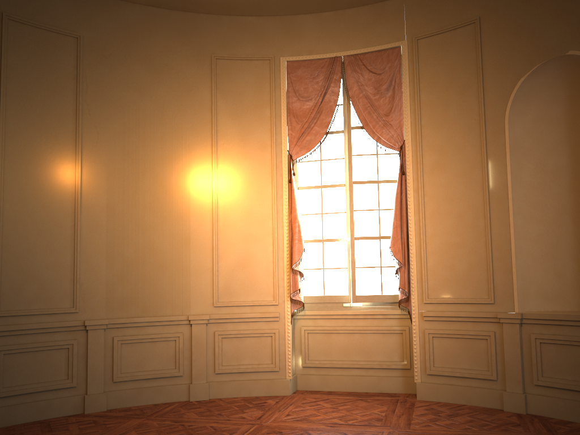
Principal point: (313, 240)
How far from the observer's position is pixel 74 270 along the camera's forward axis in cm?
492

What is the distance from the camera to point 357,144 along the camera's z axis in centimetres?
562

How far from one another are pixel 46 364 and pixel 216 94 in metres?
3.28

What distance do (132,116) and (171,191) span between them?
884 millimetres

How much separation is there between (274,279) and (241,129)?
172 cm

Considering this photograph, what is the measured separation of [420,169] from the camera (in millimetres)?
5207

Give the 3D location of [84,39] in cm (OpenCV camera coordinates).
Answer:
(-234, -207, 515)

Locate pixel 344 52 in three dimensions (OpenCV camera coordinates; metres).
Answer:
(0.35, -2.11, 5.62)

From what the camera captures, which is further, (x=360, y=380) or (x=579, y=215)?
(x=360, y=380)

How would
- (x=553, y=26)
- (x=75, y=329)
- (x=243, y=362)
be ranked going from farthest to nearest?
(x=243, y=362), (x=75, y=329), (x=553, y=26)

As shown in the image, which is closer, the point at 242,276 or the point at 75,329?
the point at 75,329

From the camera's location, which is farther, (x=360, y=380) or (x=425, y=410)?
(x=360, y=380)

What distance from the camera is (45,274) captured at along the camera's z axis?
4773mm

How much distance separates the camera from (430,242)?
513 cm

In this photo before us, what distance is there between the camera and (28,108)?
4.79m

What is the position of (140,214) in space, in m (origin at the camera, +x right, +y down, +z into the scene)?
(-1.82, -0.28, 5.28)

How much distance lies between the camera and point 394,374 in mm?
5431

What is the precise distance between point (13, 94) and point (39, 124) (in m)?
0.33

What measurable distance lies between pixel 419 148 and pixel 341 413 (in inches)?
108

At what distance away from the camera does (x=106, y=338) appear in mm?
5034

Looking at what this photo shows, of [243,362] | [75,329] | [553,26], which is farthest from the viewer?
[243,362]

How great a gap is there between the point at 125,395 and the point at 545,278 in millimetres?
4261

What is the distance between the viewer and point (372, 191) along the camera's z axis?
5.56 metres
